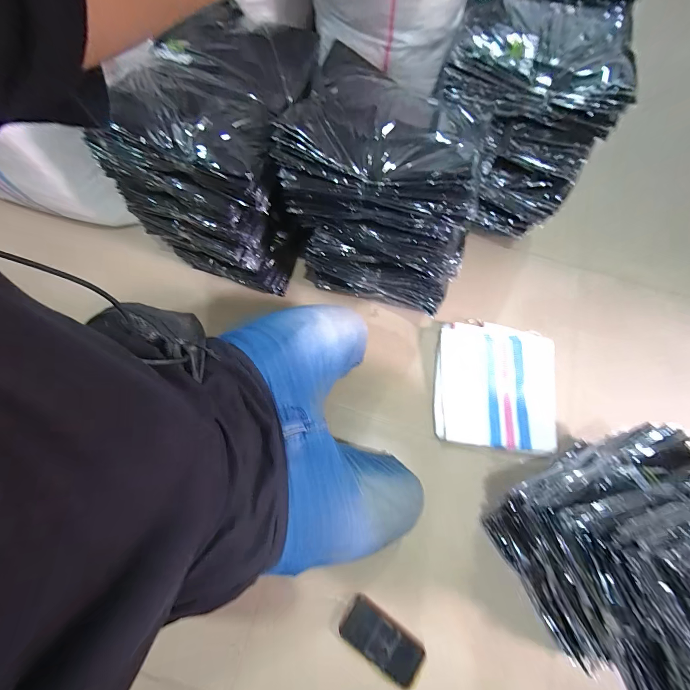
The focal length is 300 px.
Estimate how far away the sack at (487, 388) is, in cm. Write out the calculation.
Endpoints: (494, 324), (494, 448)
Physical size: about 32.2 cm
Size in the image = 448 - 324 = 124 px
Depth = focal length * physical size / size in the image = 300 * 32.2 / 124 = 77.9 cm
